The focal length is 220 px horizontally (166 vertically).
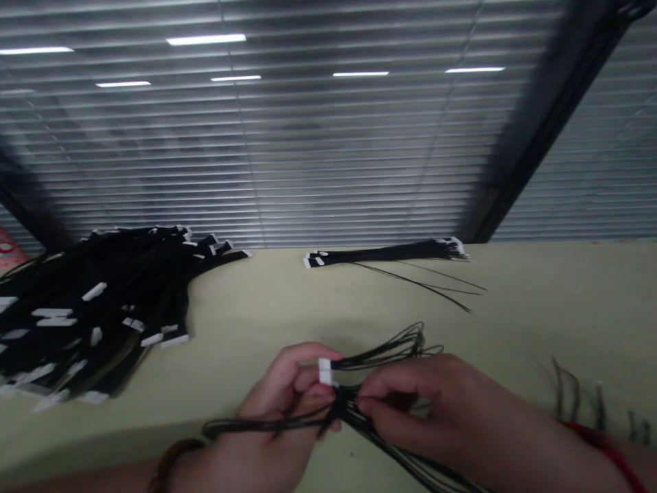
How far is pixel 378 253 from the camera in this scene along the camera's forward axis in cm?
51.7

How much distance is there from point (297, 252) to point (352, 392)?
0.376m

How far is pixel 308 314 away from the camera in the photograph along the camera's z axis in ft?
1.024

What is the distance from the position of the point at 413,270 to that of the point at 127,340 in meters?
0.475

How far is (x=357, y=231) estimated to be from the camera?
565 millimetres

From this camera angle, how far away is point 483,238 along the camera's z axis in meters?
0.590

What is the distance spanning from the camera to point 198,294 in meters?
0.331

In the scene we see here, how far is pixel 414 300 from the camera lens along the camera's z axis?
36.3 centimetres

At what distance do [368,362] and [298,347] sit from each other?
0.053 meters

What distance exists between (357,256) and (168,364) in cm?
40.3

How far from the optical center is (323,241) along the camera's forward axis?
557 mm

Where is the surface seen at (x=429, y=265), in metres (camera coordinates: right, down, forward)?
(0.194, 0.051, 0.476)

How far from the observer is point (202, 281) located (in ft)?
1.217

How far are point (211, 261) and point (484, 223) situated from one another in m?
0.626

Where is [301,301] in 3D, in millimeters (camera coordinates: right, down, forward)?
(-44, 114, 335)

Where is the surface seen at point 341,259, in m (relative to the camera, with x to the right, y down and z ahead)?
(0.024, 0.036, 0.483)

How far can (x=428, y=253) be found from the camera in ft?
1.714

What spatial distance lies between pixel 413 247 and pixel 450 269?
0.332 ft
